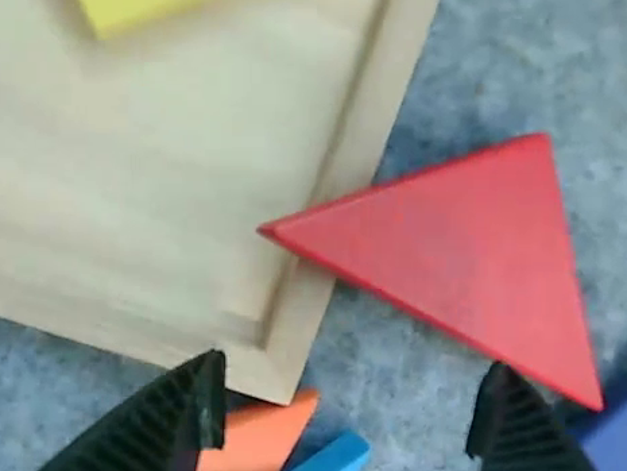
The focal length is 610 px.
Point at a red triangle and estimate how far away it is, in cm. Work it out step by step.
Pixel: (460, 242)
Endpoints: (428, 322), (526, 137)
Span in the image = sqrt((526 - 428)**2 + (322 - 137)**2) = 209 px
Real span ~ 4.5 cm
Depth = focal length * real span / span in the image = 610 * 4.5 / 209 = 13.1 cm
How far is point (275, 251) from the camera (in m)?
0.133
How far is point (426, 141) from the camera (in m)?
0.138
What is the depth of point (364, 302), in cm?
14.0
